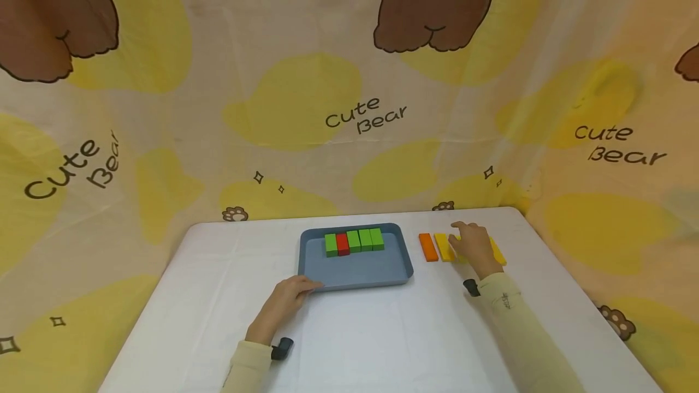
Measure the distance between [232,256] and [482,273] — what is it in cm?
59.8

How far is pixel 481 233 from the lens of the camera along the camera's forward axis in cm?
58.6

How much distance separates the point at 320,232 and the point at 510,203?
610mm

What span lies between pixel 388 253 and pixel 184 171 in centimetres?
54.8

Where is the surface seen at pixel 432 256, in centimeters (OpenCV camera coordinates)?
(20.6, 17.6, 66.9)

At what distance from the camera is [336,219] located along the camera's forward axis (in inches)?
31.49

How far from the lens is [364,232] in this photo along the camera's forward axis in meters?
0.71

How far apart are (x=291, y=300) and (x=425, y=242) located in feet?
1.27

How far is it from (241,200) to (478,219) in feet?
2.34

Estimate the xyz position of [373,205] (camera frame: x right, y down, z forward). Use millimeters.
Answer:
(61, 33, 799)

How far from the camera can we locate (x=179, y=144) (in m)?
0.57

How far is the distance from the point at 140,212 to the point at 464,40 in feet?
2.53

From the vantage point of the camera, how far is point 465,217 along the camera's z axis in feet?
2.67

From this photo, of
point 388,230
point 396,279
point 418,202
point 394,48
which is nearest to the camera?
point 394,48

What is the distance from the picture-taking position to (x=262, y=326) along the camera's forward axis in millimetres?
469

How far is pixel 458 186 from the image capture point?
75.9cm

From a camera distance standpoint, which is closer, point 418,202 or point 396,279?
point 396,279

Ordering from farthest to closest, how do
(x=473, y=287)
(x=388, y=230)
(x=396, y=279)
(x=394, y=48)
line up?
(x=388, y=230) → (x=396, y=279) → (x=473, y=287) → (x=394, y=48)

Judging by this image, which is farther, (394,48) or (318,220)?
(318,220)

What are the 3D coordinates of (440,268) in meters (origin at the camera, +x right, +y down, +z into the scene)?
(0.220, 0.205, 0.655)

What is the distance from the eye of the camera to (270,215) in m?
0.80

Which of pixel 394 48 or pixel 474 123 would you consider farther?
pixel 474 123

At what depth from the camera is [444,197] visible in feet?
2.57
